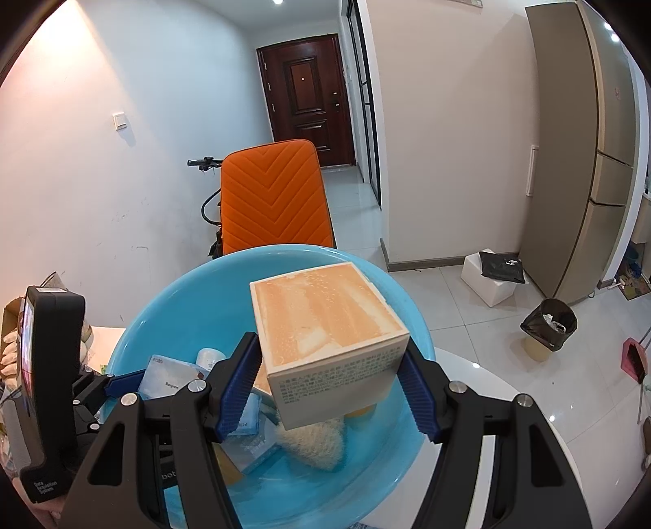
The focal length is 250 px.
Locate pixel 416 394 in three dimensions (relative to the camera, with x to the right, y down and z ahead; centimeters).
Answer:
(3.5, 4.7, 8.2)

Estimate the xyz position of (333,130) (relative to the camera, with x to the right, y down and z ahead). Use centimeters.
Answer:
(14.2, -215.3, 337.3)

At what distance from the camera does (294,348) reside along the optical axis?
0.089 m

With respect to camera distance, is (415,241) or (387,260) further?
(387,260)

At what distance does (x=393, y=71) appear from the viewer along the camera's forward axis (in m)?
0.861

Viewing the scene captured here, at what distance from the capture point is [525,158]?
1002mm

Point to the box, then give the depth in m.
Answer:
[329,346], 0.090 m

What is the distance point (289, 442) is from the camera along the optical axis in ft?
0.608

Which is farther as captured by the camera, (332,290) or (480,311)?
(480,311)

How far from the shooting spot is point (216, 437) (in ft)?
0.196

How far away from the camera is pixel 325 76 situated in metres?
2.819

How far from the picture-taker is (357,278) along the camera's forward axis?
0.124m

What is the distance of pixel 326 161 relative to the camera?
12.094 ft

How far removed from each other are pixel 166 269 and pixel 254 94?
8.820 ft

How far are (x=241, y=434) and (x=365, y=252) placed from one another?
1.670 metres

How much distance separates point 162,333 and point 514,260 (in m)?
1.541

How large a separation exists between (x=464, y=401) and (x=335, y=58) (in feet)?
13.216

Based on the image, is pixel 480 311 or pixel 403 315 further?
pixel 480 311
